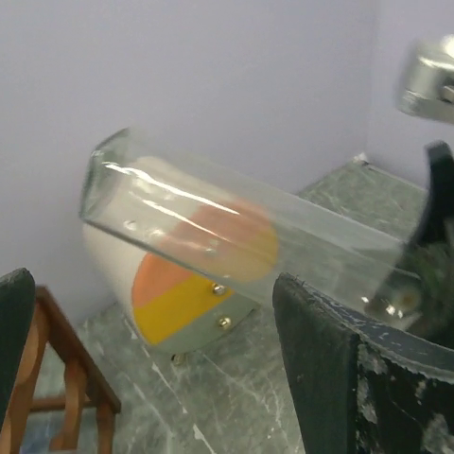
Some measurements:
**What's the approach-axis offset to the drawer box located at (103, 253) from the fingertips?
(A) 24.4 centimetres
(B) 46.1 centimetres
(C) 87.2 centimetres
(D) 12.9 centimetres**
A

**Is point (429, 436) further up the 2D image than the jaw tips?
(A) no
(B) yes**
A

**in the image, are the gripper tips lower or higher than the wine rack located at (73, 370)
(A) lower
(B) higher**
B

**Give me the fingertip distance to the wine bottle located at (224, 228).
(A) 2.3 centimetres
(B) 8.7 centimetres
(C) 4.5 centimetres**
B

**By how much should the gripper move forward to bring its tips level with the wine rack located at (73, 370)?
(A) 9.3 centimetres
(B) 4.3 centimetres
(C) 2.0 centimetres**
A

